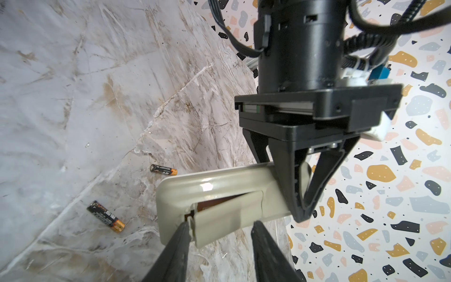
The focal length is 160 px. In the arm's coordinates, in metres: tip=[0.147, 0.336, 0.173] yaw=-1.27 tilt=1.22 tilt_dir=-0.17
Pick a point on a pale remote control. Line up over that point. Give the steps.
Pale remote control: at (219, 185)
Going straight down, the gripper lands at: (196, 231)
Error right in the image ≈ 0.005 m
Error up in the image ≈ 0.027 m
Image right, in the arm's axes = (cos(yaw), sin(yaw)) = (cos(-1.27), sin(-1.27)) = (0.296, -0.955)
Image up, in the arm's axes = (-sin(yaw), cos(yaw)) = (0.955, 0.296)
Move = error right × image right + error up × image up = 0.005 × (0.296, -0.955) + 0.027 × (0.955, 0.296) = (0.027, 0.003) m
Target = tip + move = (0.147, 0.336) + (0.027, 0.003) = (0.174, 0.339) m
Length of the move = √(0.027² + 0.003²) = 0.027 m
Already lined up (within 0.02 m)? 0.027 ≥ 0.02, so no
